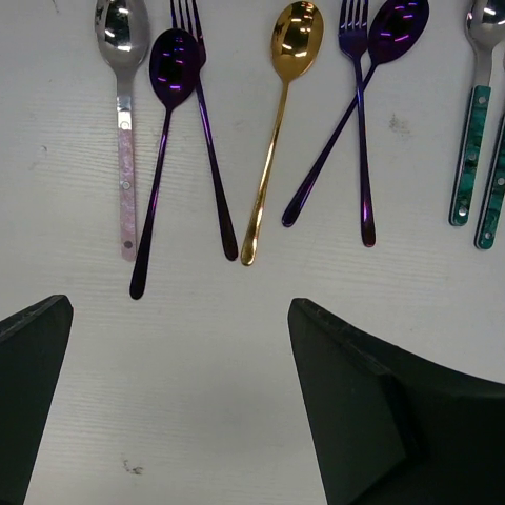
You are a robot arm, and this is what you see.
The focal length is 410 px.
If a cover slid in from the right edge of the image, would the purple spoon located at <162, 158> be hidden before or after the gold spoon located at <278, 126>?
=> after
To stop the gold spoon located at <278, 126> from being pushed sideways into the purple spoon located at <162, 158>, which side of the gold spoon located at <278, 126> should a stopper go on, left or right, as the camera sees it?
=> left
If the pink-handled silver spoon located at <125, 137> were shoved to the right across the picture, would it head toward the middle or the edge?
=> the middle
With the camera turning rightward, would whatever is at the centre of the current view leave the shot later or earlier than the pink-handled silver spoon located at <125, 137>?
=> later
